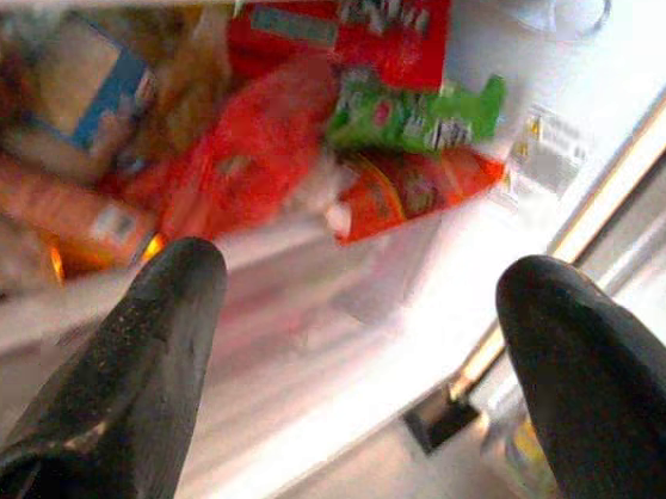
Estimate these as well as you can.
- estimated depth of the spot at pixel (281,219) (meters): 0.392
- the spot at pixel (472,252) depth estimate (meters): 0.586
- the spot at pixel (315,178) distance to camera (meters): 0.395
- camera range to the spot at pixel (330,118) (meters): 0.386
